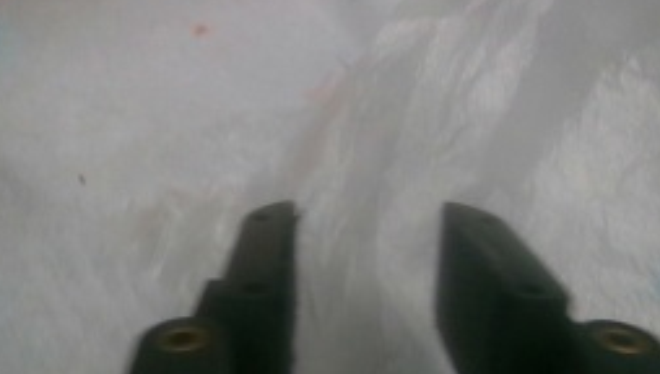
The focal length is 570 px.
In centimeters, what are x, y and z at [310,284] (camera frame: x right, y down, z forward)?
(-0.4, 2.0, 11.7)

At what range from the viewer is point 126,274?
0.404ft

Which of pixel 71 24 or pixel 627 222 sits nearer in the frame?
pixel 627 222

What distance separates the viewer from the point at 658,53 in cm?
15.5

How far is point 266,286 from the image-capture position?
0.247ft

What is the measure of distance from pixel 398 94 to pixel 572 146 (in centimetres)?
4.3

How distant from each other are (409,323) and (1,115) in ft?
0.39

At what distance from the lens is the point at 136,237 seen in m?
0.13

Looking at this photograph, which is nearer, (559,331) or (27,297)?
(559,331)

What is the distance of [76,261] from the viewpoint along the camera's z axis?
0.12 meters

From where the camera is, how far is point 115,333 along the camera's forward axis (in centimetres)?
11.5

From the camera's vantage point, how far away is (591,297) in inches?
3.91

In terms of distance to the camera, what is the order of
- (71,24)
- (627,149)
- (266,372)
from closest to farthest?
(266,372), (627,149), (71,24)

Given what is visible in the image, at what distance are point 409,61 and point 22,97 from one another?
0.10m

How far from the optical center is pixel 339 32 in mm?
168

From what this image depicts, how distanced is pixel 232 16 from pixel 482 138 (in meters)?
0.09

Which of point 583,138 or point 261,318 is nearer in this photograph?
point 261,318

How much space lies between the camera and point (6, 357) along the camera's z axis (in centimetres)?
11.2

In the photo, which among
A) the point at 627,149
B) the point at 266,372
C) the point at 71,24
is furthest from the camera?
the point at 71,24

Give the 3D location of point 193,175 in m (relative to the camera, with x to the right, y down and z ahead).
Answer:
(-0.033, -0.003, 0.139)

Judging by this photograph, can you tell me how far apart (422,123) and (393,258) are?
1.39 inches

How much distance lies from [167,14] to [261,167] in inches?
2.62

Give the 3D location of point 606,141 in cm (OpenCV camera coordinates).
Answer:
(6.4, -1.0, 13.3)
